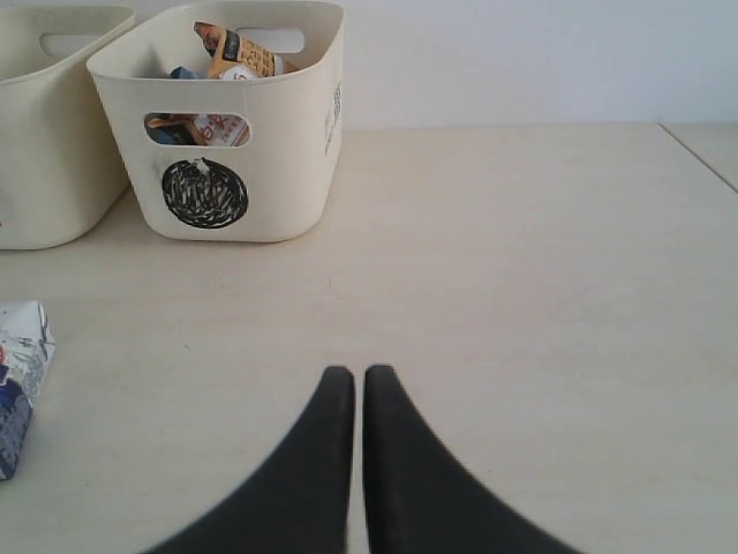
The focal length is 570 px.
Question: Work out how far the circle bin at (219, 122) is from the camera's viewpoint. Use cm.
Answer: 43.2 cm.

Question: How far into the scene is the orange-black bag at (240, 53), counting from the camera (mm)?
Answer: 467 mm.

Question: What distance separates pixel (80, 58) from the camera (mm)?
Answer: 443 mm.

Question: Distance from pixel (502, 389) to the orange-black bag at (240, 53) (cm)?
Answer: 33.1 cm.

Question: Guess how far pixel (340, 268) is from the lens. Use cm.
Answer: 44.7 cm.

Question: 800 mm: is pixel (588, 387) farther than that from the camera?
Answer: Nope.

